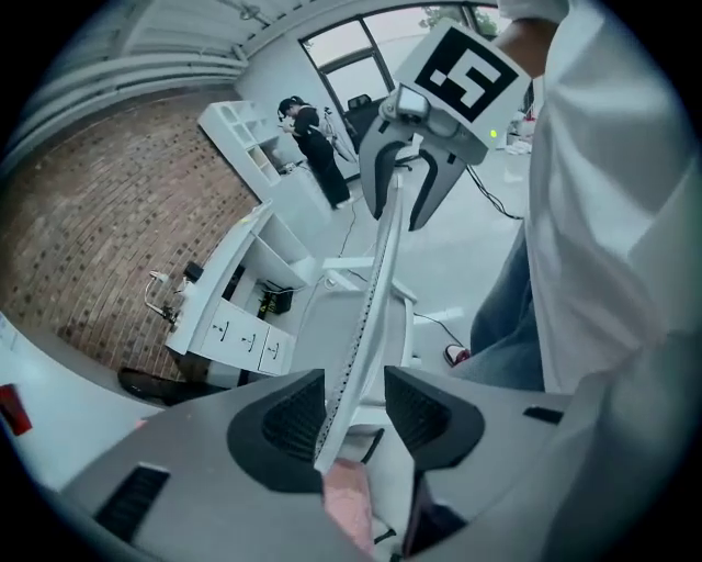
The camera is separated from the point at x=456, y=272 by 102.0 centimetres.
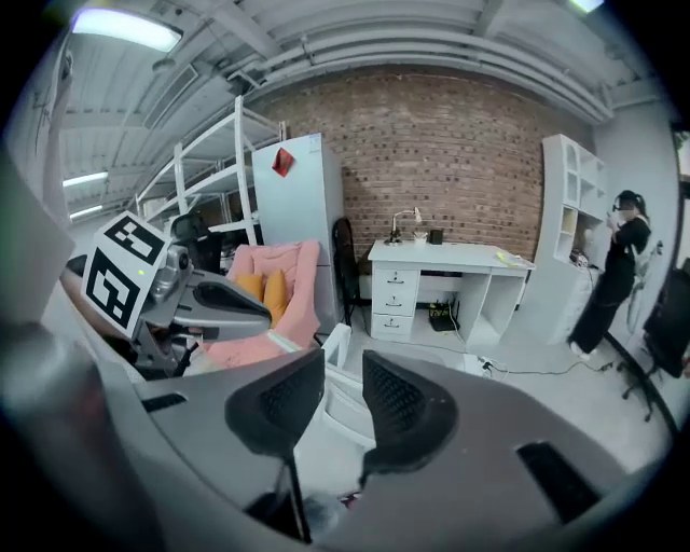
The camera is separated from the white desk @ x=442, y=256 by 106.9 centimetres.
